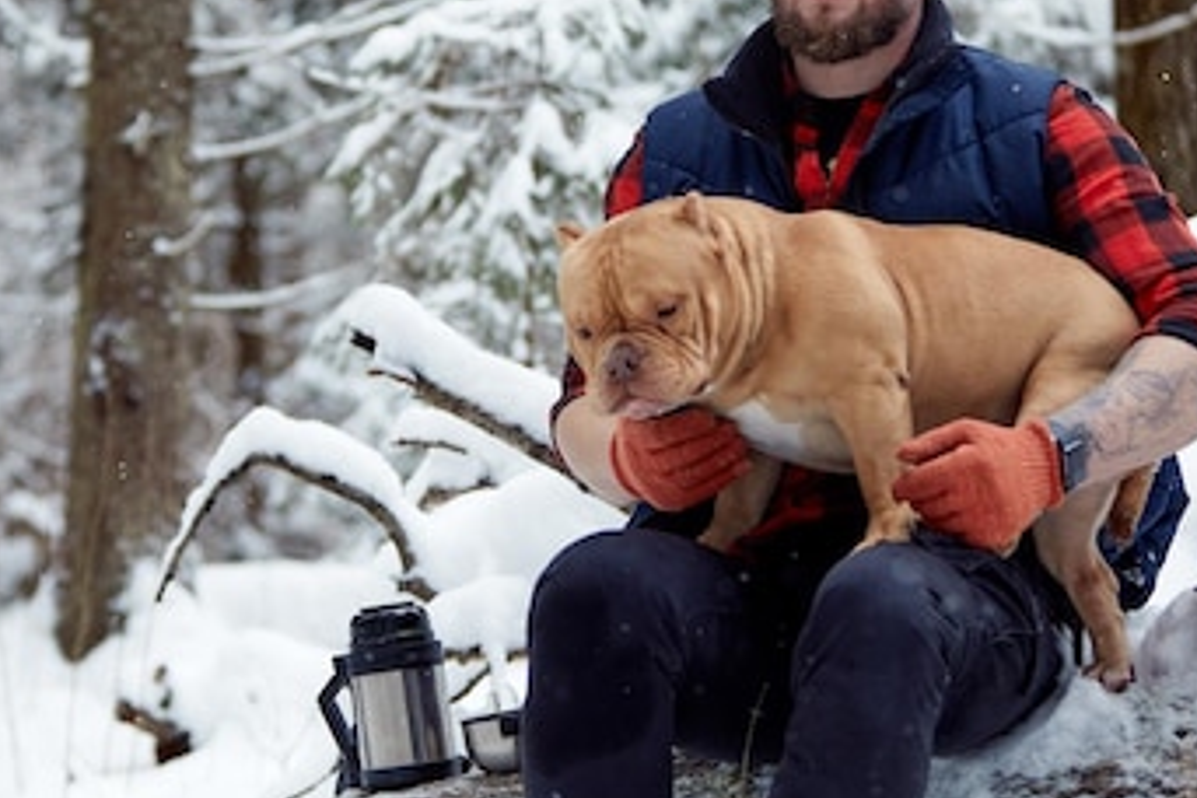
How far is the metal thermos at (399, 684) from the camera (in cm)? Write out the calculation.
Opposite edges: (370, 605), (402, 789)
Actual span across the view ≈ 33.1 cm
Span in the image = √((402 − 370)² + (789 − 605)²) = 187 px
Focal length ≈ 2020 px
Distance = focal length × actual span ÷ span in the image = 2020 × 33.1 ÷ 187 = 357.6 cm
